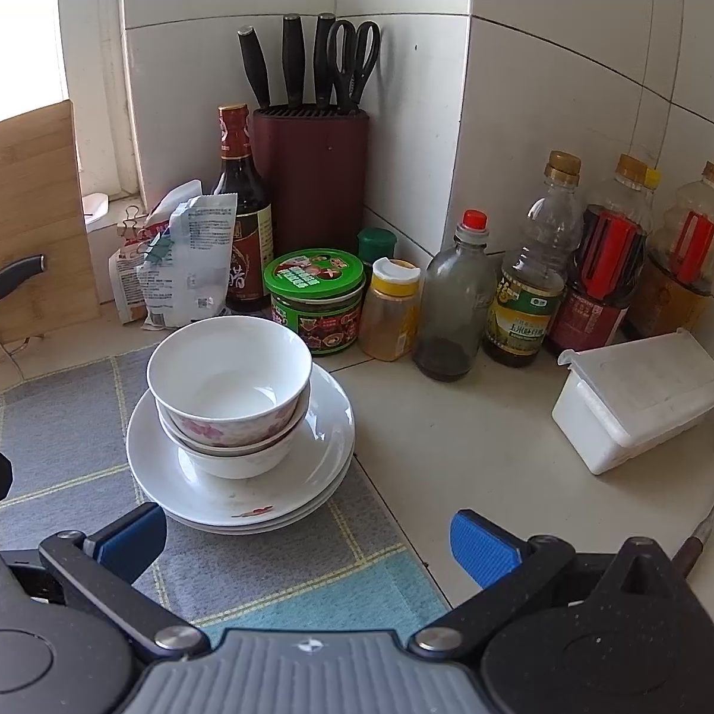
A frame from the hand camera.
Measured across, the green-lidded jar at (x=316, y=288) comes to 3.5 inches.
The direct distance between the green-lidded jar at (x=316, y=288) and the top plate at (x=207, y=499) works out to 8.6 inches.
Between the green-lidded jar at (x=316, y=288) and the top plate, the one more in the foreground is the top plate.
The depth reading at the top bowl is 13.2 inches.
